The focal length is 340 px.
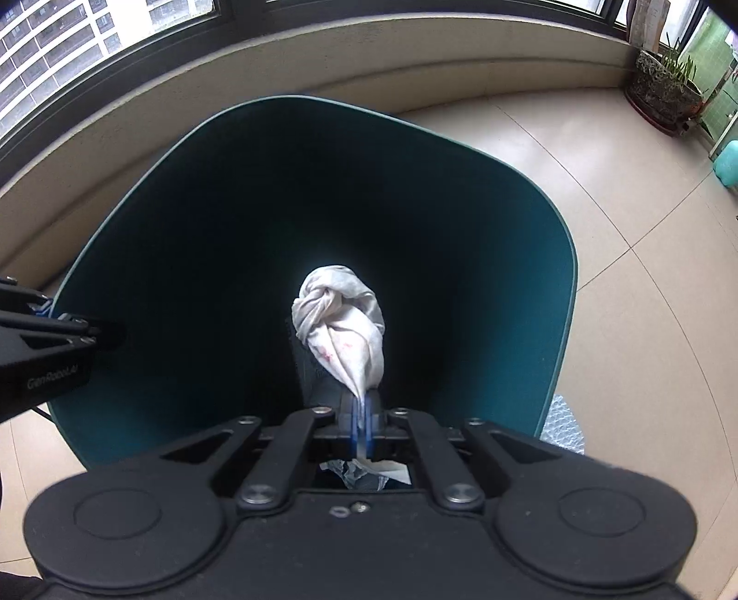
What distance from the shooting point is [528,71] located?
0.653m

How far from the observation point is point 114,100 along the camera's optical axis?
0.361 m

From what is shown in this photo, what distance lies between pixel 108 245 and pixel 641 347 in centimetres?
66.8

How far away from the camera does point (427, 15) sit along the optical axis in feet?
1.499

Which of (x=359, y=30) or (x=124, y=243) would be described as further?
(x=359, y=30)

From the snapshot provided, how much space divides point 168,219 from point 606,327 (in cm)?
56.5

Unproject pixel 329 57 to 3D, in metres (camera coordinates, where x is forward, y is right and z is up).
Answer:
(0.474, -0.053, 0.424)

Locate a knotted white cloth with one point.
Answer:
(342, 319)

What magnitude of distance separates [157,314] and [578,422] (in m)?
0.486

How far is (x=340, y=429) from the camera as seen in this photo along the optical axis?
0.318 ft

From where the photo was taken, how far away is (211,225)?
222 millimetres

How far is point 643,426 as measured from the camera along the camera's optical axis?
0.370 m

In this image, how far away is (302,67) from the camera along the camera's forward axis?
0.474m

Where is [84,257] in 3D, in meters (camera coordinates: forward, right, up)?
(0.144, -0.152, 0.027)

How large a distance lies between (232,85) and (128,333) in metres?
0.450

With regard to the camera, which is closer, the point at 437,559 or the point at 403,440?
the point at 437,559

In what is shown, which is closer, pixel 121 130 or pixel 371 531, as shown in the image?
pixel 371 531

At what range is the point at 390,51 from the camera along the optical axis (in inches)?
19.95
